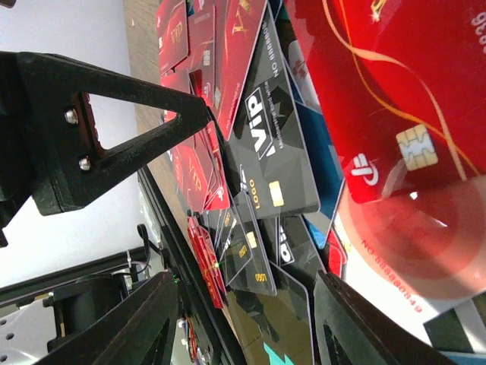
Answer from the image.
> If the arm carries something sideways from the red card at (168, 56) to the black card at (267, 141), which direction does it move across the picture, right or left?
right
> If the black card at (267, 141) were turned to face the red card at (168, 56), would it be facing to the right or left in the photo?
left
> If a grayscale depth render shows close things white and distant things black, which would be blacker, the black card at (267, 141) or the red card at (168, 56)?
the red card
